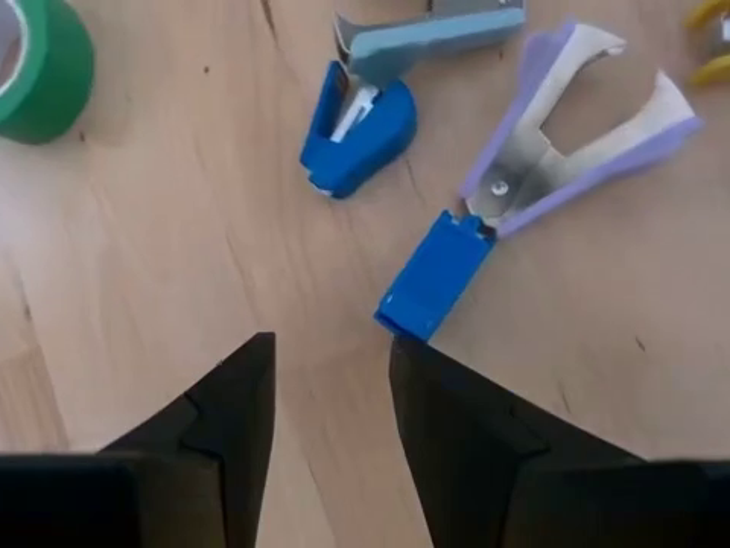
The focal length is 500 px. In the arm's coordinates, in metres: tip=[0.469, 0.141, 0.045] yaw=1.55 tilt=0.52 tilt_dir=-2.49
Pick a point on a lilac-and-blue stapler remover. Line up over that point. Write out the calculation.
Lilac-and-blue stapler remover: pixel (523, 168)
Spot straight below the gripper: (381, 337)
Error right in the picture ≈ 0.042 m
Error up in the picture ≈ 0.049 m
Picture right, in the arm's axes = (cos(yaw), sin(yaw)) = (cos(1.55), sin(1.55)) = (0.021, 1.000)
Picture up, in the arm's axes = (-sin(yaw), cos(yaw)) = (-1.000, 0.021)
Move = error right * picture right + error up * picture up = 0.042 * (0.021, 1.000) + 0.049 * (-1.000, 0.021) = (-0.048, 0.043) m
Target = tip + move = (0.469, 0.141) + (-0.048, 0.043) = (0.421, 0.184) m
Length of the move = sqrt((-0.048)^2 + 0.043^2) = 0.064 m
Lined up before the move (within 0.02 m)? 0.064 >= 0.02, so no
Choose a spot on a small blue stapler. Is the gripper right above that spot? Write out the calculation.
Small blue stapler: pixel (358, 113)
Spot straight below the gripper: (381, 337)
Error right in the picture ≈ -0.003 m
Error up in the picture ≈ 0.068 m
Picture right, in the arm's axes = (cos(yaw), sin(yaw)) = (cos(1.55), sin(1.55)) = (0.021, 1.000)
Picture up, in the arm's axes = (-sin(yaw), cos(yaw)) = (-1.000, 0.021)
Move = error right * picture right + error up * picture up = -0.003 * (0.021, 1.000) + 0.068 * (-1.000, 0.021) = (-0.068, -0.002) m
Target = tip + move = (0.469, 0.141) + (-0.068, -0.002) = (0.401, 0.139) m
Length of the move = sqrt((-0.068)^2 + (-0.002)^2) = 0.068 m
Lined up (within 0.02 m)? 0.068 >= 0.02, so no
